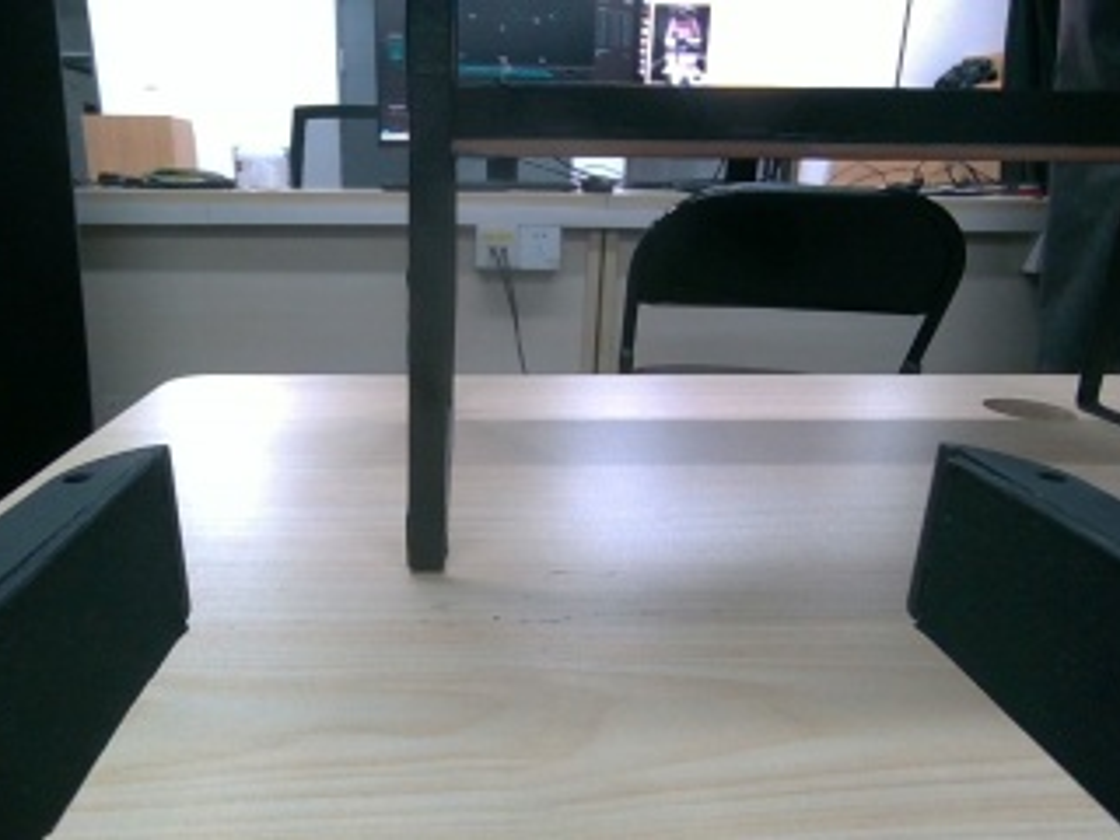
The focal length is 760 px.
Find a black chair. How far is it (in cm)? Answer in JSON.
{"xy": [778, 281], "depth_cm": 102.0}
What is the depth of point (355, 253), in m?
1.467
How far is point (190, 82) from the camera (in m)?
3.817
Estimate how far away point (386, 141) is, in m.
1.767
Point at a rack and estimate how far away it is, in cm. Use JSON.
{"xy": [428, 299], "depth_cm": 21.0}
